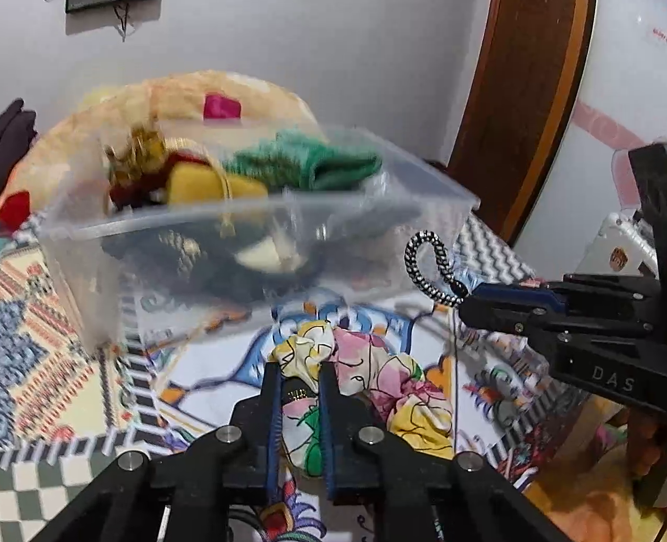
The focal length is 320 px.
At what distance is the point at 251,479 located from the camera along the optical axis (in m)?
0.060

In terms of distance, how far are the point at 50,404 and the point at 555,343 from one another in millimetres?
232

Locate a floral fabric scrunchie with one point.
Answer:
(385, 378)

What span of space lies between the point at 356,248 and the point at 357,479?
13.5 cm

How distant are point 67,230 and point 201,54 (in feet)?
4.753

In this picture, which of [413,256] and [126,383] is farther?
[413,256]

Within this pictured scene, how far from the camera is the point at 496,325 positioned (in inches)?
5.90

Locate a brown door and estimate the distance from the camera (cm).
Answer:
(522, 84), 147.3 cm

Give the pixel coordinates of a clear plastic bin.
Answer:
(102,273)

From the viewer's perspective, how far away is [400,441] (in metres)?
0.074

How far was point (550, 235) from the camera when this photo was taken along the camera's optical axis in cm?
106.2

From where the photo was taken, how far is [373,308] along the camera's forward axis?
0.685ft

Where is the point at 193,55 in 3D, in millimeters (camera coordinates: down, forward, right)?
(-954, 1075, -577)

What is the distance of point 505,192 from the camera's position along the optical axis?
5.923 feet

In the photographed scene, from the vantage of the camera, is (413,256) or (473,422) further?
(413,256)

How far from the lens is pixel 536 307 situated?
0.140m

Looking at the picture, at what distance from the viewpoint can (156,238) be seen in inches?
4.57

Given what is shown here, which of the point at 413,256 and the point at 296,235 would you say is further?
the point at 413,256

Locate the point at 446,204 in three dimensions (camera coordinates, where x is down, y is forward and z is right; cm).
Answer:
(-4.2, 19.3, 7.2)

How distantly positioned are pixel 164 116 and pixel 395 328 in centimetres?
60.2
